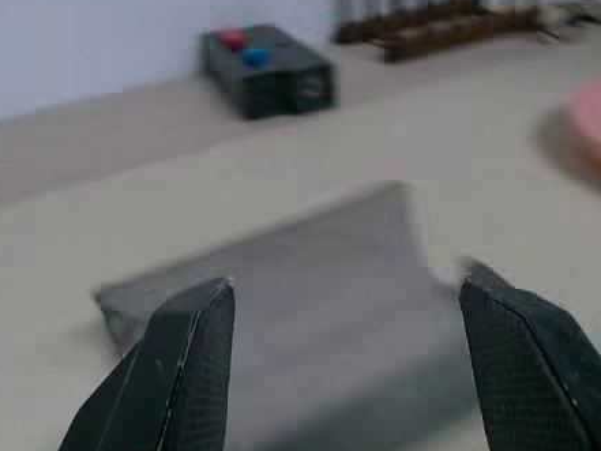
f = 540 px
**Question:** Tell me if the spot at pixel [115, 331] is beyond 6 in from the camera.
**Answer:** Yes

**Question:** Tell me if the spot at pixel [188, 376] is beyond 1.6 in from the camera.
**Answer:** Yes

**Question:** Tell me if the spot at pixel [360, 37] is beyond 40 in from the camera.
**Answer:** No

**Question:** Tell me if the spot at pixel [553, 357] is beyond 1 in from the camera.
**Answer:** Yes

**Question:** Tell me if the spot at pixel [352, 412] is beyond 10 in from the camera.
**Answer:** No

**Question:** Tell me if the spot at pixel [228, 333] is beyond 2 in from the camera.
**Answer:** Yes

